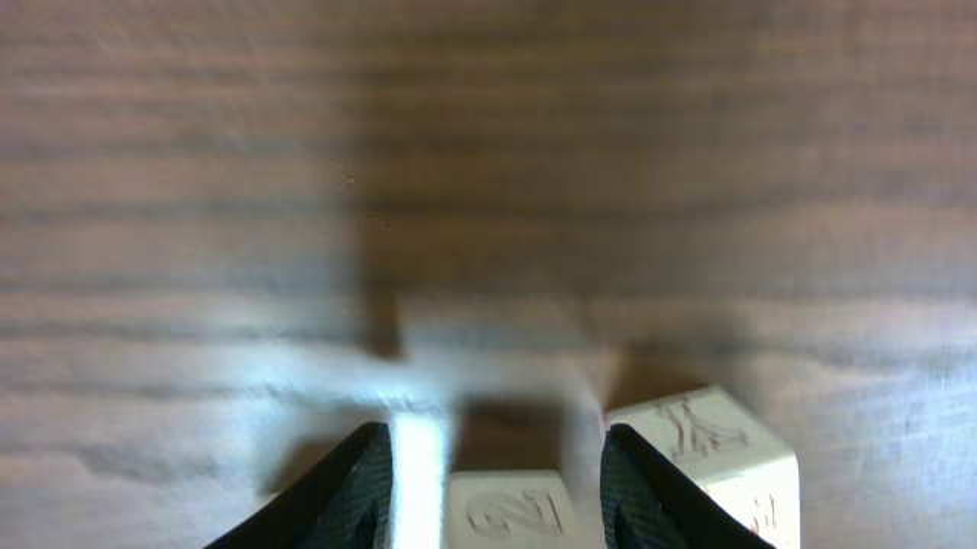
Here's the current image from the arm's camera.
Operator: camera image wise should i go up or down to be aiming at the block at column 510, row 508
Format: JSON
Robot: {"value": "down"}
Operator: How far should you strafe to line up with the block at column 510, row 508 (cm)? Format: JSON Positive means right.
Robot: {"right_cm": 0.5}
